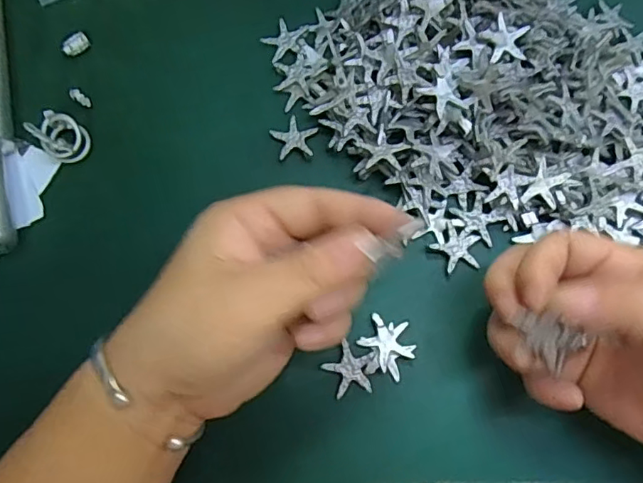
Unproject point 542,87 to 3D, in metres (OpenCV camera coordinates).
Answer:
(0.127, -0.088, 0.314)

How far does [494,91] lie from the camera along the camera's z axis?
31.2 centimetres

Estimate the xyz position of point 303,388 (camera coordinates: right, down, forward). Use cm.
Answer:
(-0.9, 7.7, 28.6)

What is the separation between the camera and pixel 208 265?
0.672ft

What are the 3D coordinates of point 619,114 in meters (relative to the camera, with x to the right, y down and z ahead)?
(0.175, -0.075, 0.320)

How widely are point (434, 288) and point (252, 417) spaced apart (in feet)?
0.39

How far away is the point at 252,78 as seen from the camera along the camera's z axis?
331 millimetres

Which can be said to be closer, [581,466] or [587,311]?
[587,311]

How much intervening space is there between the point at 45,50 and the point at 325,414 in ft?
0.89

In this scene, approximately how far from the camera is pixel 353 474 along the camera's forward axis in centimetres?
27.8

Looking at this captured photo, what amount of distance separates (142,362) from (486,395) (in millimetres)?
181

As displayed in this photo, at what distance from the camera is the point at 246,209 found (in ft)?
0.71

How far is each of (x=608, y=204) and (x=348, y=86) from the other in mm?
161

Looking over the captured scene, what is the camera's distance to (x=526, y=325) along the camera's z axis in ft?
0.75

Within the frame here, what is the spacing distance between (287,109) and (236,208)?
130 mm

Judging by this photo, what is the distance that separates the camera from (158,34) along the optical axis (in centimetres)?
33.8

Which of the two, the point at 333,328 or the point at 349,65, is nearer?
the point at 333,328

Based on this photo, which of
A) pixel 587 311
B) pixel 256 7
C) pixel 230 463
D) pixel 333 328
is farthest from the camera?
pixel 256 7

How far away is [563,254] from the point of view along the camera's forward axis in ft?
0.77

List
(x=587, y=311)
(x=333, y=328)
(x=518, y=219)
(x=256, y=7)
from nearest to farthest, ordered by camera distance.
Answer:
(x=587, y=311)
(x=333, y=328)
(x=518, y=219)
(x=256, y=7)

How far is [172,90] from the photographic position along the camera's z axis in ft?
1.08

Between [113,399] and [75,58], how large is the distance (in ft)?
0.73

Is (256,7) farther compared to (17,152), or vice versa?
(256,7)
